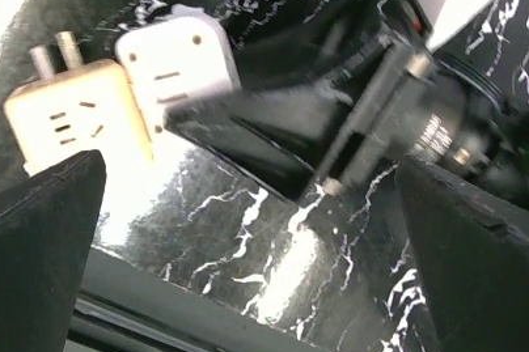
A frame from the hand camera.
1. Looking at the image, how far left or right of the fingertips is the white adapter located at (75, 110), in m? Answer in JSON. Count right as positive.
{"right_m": -0.085}
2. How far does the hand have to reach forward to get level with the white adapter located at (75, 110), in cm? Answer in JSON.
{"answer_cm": 7.1}
